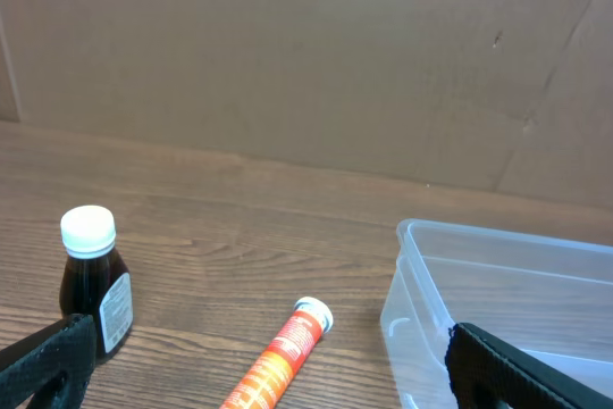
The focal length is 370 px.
In the picture, if the orange tube slid a little to the right, would the sideways gap between the orange tube and the white cap at (89, 223) widen?
[1] no [2] yes
[2]
If the camera swivels sideways, in which direction, left or right, does the white cap at (89, 223) get centred before it is lost?
[1] right [2] left
[2]
